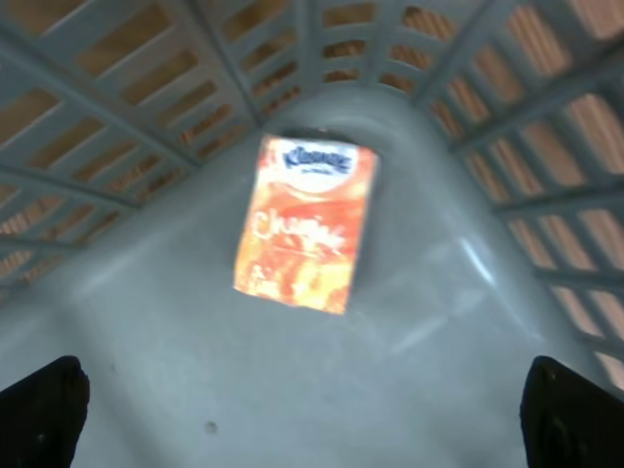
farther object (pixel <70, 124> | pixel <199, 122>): Pixel <199, 122>
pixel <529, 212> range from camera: 18.7 cm
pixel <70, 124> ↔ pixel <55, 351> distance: 14.2 cm
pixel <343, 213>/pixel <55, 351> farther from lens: Pixel <55, 351>
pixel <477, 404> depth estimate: 21.9 cm
